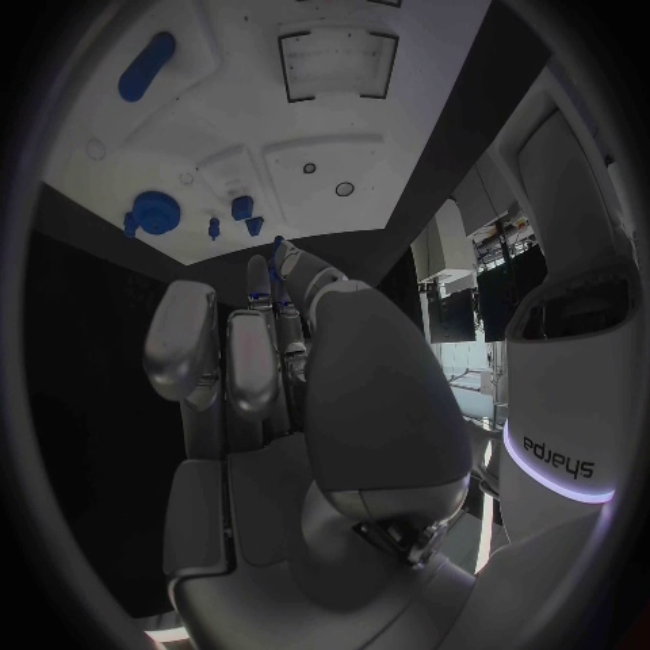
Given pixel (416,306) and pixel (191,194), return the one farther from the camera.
Pixel (416,306).
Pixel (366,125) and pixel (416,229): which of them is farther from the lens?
Pixel (416,229).
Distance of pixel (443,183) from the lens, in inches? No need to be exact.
7 inches.
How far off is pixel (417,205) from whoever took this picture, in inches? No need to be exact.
9 inches.
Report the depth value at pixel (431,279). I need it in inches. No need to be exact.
63 inches.
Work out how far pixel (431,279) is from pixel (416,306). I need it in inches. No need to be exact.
15 inches.
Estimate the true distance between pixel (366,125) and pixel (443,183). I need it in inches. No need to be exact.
6 inches.
